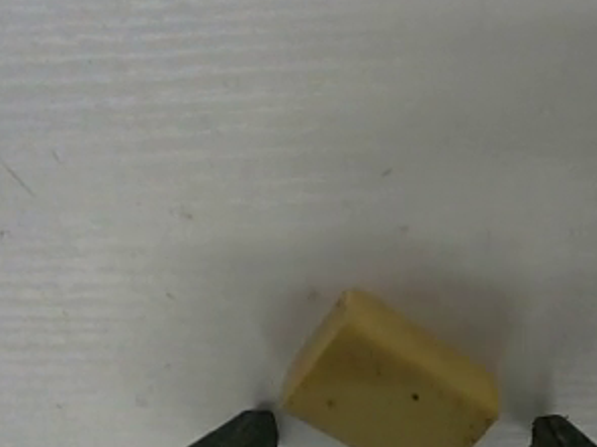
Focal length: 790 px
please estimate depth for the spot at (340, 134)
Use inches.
approximately 5.0 inches

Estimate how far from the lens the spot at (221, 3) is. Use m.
approximately 0.122 metres

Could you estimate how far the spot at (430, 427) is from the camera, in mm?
approximately 131 millimetres

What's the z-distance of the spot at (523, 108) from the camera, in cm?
approximately 12.1 centimetres

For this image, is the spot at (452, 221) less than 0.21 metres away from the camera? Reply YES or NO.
YES

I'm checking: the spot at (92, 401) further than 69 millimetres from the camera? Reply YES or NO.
YES

